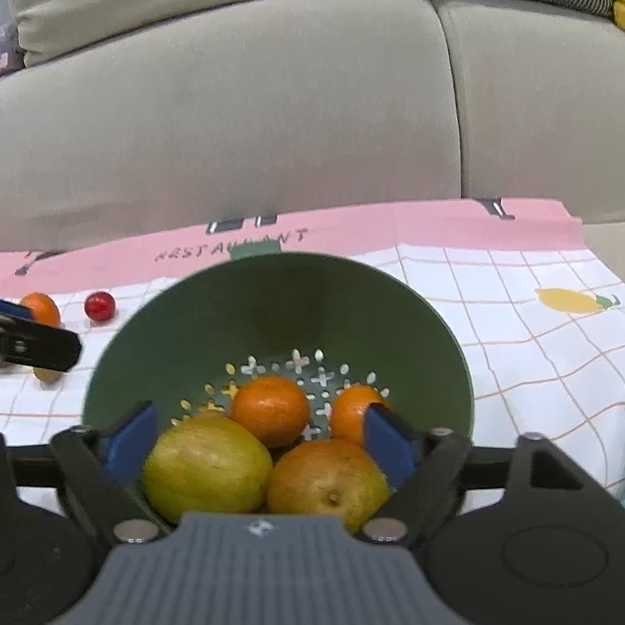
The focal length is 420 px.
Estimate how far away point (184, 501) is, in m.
0.189
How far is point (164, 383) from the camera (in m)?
0.264
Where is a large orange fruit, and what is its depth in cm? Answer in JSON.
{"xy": [269, 406], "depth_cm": 23.7}
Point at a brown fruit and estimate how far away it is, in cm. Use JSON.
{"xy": [332, 477], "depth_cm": 17.2}
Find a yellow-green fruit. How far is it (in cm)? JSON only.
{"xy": [206, 464], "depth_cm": 19.6}
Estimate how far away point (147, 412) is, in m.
0.125
